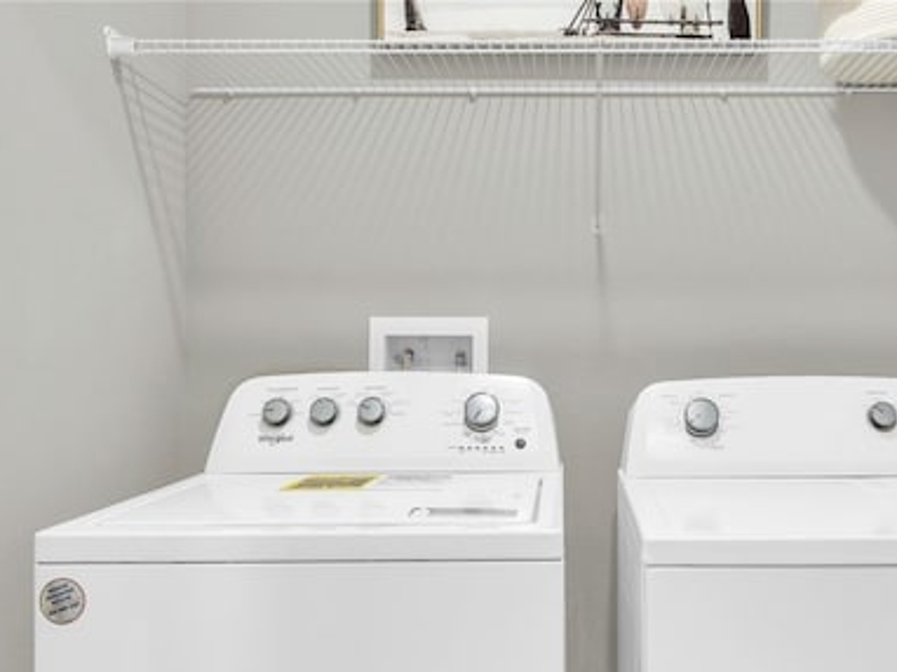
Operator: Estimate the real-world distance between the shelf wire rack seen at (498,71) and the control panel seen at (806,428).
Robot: 2.8 feet
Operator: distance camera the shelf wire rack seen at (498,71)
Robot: 6.3 feet
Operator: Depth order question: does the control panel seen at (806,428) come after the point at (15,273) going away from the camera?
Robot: Yes
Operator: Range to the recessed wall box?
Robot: 6.3 feet
